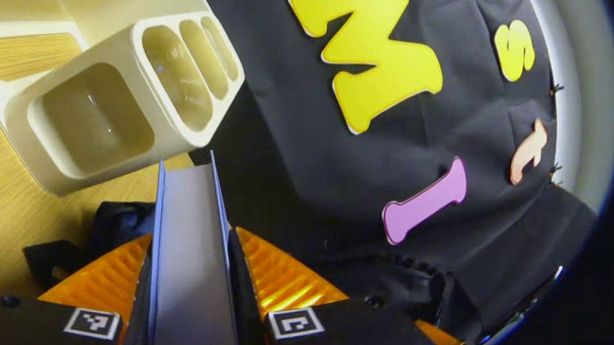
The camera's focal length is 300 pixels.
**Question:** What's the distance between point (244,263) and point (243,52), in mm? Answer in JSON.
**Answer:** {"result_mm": 476}

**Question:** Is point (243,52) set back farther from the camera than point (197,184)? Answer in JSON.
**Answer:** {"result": true}

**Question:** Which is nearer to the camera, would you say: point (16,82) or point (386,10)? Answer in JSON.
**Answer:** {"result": "point (16,82)"}

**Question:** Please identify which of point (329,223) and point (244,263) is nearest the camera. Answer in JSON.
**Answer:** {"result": "point (244,263)"}

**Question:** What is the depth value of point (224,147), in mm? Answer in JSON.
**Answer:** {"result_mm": 554}

